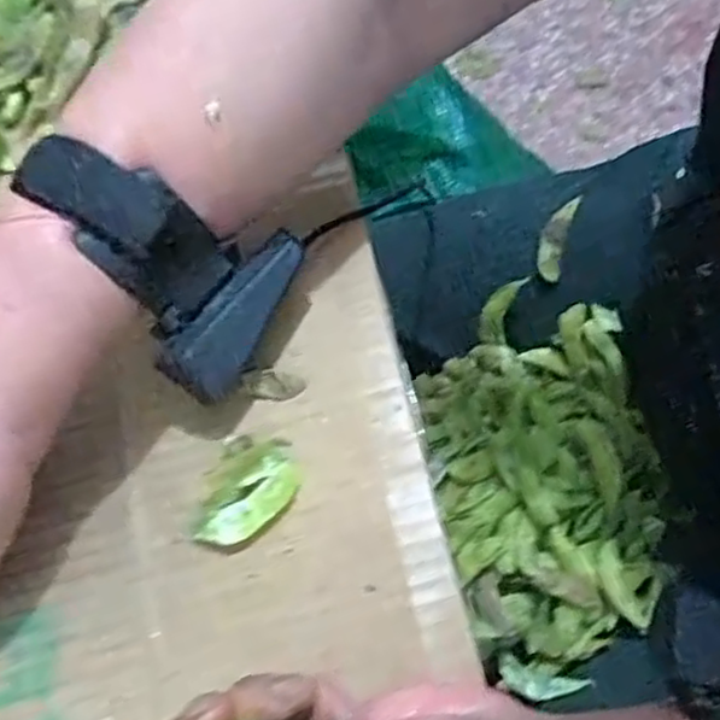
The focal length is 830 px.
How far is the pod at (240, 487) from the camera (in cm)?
32.6
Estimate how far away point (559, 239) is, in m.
0.564
